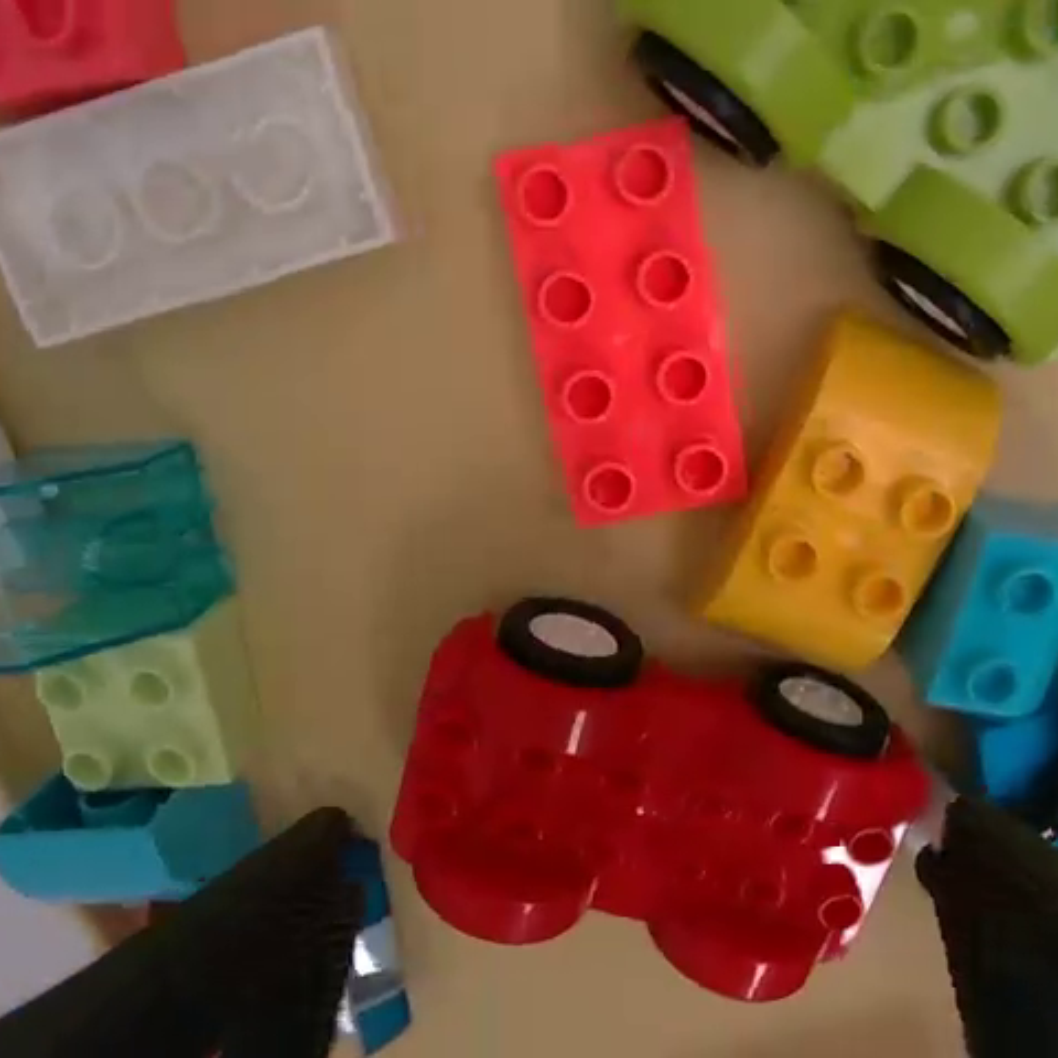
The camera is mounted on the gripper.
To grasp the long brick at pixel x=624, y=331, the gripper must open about 33 mm.
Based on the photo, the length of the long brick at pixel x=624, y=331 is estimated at 62 mm.
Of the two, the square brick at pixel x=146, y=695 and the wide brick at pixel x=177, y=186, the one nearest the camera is the wide brick.
